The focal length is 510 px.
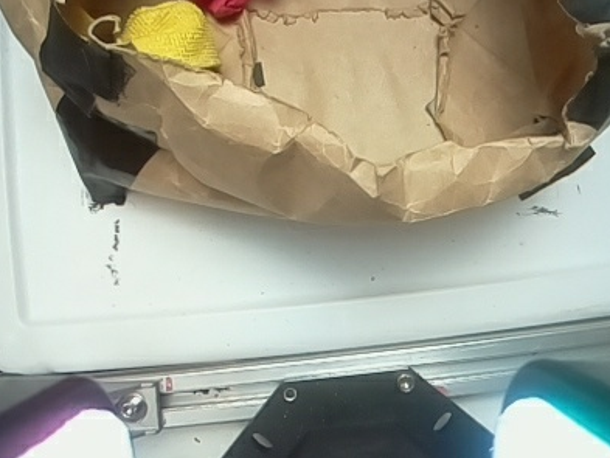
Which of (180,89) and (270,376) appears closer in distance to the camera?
(180,89)

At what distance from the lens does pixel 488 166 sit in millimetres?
189

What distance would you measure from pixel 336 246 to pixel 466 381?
0.105m

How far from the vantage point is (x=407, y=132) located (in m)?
0.287

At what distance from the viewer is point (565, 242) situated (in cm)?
28.8

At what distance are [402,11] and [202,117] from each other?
16.9 centimetres

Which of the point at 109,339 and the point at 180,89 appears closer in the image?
the point at 180,89

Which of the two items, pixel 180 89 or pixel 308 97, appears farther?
pixel 308 97

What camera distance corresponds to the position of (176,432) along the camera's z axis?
287 millimetres

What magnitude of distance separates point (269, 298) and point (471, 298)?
0.370 feet

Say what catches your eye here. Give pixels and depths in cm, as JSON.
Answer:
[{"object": "cloth", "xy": [174, 33], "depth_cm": 23.4}]

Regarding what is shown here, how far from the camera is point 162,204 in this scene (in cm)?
29.0

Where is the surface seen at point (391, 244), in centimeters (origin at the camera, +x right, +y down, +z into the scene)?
(4.9, 0.9, 28.9)

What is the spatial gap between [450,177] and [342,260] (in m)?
0.113

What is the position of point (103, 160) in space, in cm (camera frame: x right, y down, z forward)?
(-9.7, -3.3, 24.2)

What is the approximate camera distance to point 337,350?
28.8 cm

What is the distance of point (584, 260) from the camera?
0.287 metres

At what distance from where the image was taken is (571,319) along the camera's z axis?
28.6cm
